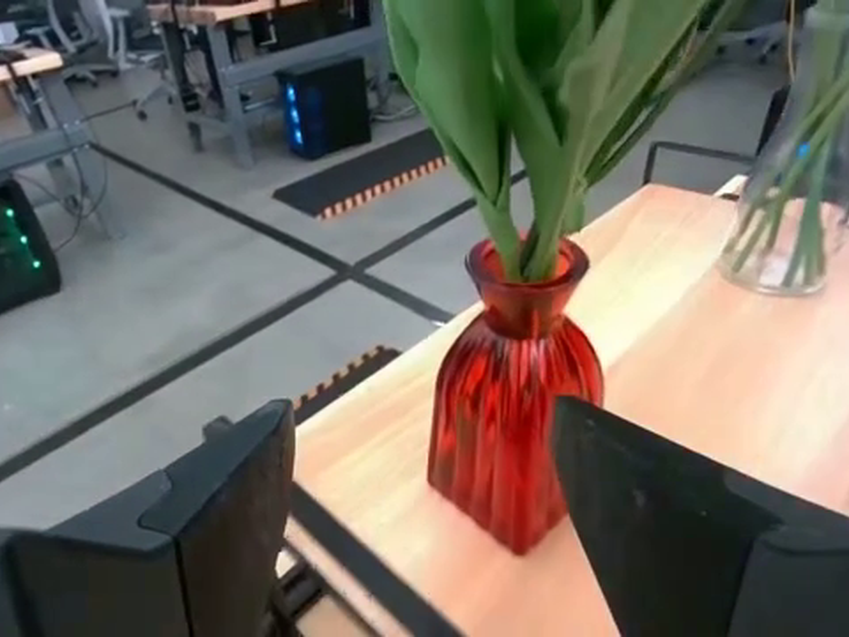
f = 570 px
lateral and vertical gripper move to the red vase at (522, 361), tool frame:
right by 3.9 centimetres, then down by 2.2 centimetres
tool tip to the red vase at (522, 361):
9.2 centimetres
